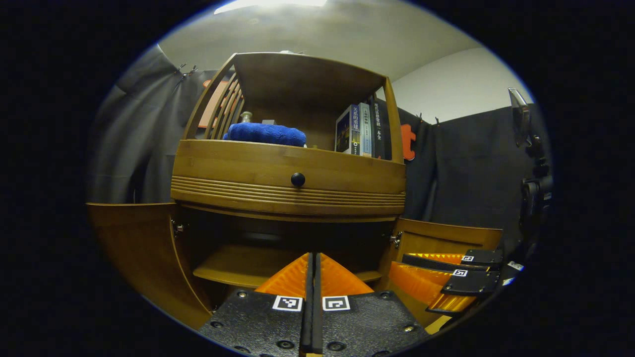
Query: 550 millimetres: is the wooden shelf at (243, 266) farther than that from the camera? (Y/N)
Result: N.
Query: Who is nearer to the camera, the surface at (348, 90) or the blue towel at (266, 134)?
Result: blue towel at (266, 134)
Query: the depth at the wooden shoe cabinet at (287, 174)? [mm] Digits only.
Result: 284
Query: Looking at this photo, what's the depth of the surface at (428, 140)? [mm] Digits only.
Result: 881
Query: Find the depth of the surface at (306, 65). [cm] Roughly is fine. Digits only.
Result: 39
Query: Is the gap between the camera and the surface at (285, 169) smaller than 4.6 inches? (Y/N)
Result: N.
